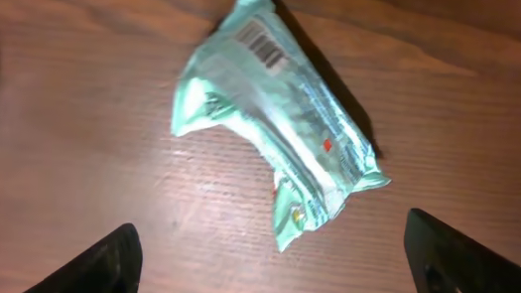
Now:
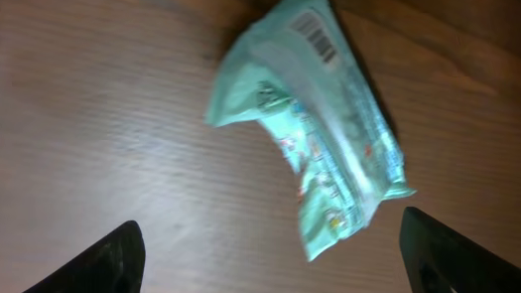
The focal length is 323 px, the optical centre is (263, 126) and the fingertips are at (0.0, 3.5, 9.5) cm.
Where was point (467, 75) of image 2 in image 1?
[437, 58]
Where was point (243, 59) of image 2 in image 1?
[191, 73]
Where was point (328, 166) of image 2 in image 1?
[282, 164]
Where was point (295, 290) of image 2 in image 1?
[290, 279]
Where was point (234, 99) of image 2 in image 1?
[187, 111]
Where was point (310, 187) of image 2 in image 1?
[279, 183]
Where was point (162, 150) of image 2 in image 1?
[151, 157]
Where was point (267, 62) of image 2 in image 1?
[209, 74]
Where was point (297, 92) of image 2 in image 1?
[238, 100]
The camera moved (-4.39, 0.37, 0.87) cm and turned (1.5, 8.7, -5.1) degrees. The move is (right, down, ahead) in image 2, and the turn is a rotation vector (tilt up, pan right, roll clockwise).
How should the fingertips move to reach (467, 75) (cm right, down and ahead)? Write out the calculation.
Match in image 1: (437, 58)
Lens distortion: small
Corrected for the turn = (437, 58) rotated by (-1.5, -8.7, 5.1) degrees = (382, 83)
Parallax in x = 382 − 467 = -85 px
Pixels from centre = 382 − 263 = 119 px
Depth = (focal length × move right − pixels from centre × move ahead) ÷ parallax = (323 × (-4.39) − 119 × 0.87) ÷ (-85) = (-1417.97 − 103.53) ÷ (-85) = -1521.5 ÷ (-85) = 17.9 cm
Right of the camera ≈ 11.5 cm
Down from the camera ≈ -2.8 cm
From the fingertips = (right, down, depth) − fingertips = (11.5, -2.8, 17.9) − (0.0, 3.5, 9.5) = (11.5, -6.3, 8.4) cm
Would the fingertips close on that exact spot? no
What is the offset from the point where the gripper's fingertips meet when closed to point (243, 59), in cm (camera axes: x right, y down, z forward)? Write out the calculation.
Match in image 1: (191, 73)
Lens distortion: small
Corrected for the turn = (191, 73) rotated by (-1.5, -8.7, 5.1) degrees = (143, 71)
Parallax in x = 143 − 243 = -100 px
Pixels from centre = 143 − 263 = -120 px
Depth = (focal length × move right − pixels from centre × move ahead) ÷ parallax = (323 × (-4.39) − (-120) × 0.87) ÷ (-100) = (-1417.97 − (-104.4)) ÷ (-100) = -1313.57 ÷ (-100) = 13.1 cm
Right of the camera = (x − centre x) × depth ÷ focal length = (243 − 263) × 13.1 ÷ 323 = -0.8 cm
Down from the camera = (y − centre y) × depth ÷ focal length = (59 − 126) × 13.1 ÷ 323 = -2.7 cm
From the fingertips = (right, down, depth) − fingertips = (-0.8, -2.7, 13.1) − (0.0, 3.5, 9.5) = (-0.8, -6.2, 3.6) cm
Would the fingertips close on that exact spot? no
